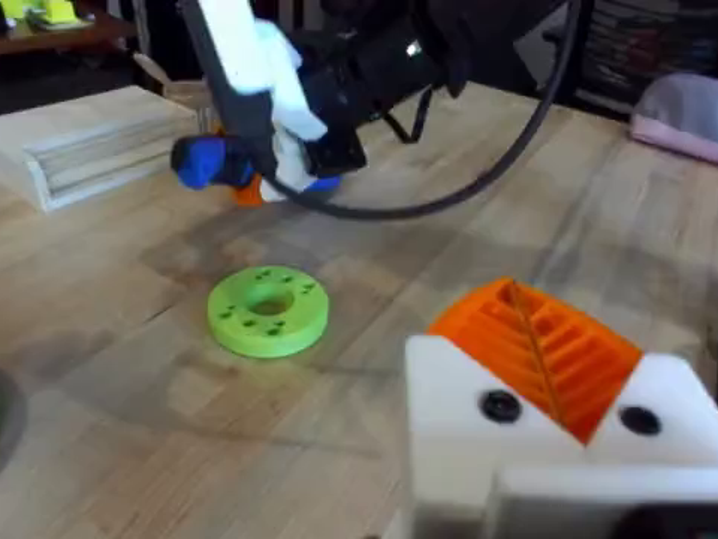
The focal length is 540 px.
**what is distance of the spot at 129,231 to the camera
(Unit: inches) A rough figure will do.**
20 in

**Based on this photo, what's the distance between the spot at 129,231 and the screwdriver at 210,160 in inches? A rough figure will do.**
5 in

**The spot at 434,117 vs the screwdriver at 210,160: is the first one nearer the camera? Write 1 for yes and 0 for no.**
0

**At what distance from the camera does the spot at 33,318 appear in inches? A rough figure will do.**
16 in

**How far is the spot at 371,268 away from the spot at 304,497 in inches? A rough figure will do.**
9 in

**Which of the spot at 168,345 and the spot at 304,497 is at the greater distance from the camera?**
The spot at 168,345

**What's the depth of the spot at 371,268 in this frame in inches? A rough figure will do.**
19 in

